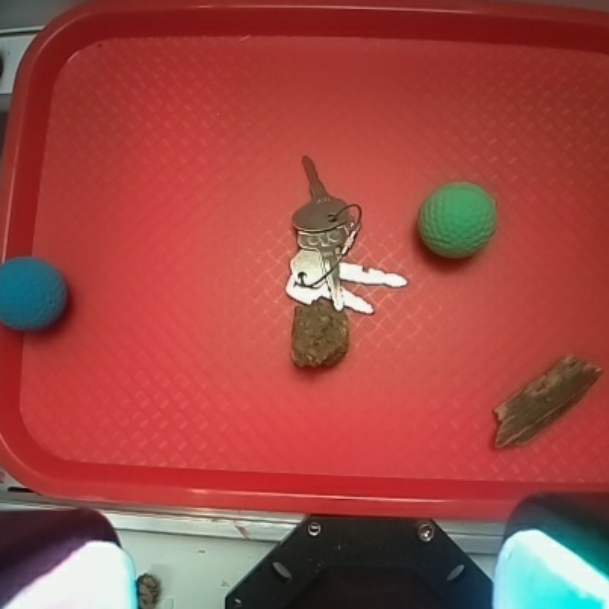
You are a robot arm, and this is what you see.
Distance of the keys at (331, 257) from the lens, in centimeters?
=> 30.1cm
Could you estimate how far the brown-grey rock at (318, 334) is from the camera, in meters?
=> 0.290m
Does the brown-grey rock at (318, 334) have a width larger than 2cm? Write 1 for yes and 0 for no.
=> 1
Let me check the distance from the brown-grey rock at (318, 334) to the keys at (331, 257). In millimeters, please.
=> 49mm
